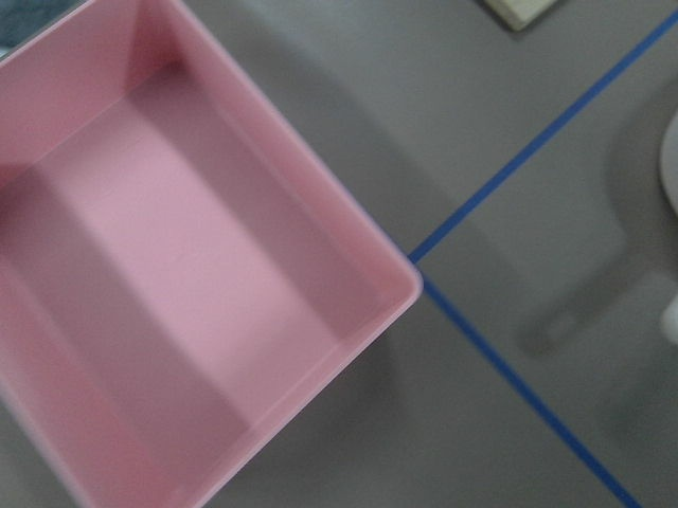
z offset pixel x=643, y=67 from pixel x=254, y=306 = 6 cm
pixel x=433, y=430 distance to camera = 42 cm
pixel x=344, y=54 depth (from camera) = 47 cm
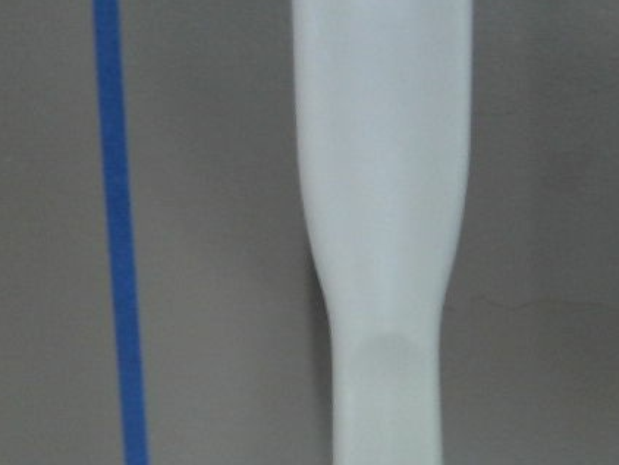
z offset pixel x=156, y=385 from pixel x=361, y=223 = 12 cm
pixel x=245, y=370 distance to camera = 26 cm
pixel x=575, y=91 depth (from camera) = 24 cm
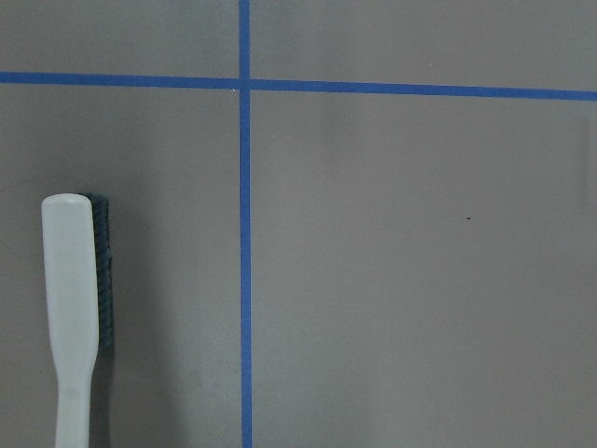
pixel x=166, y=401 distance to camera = 41 cm
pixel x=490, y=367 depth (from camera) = 45 cm
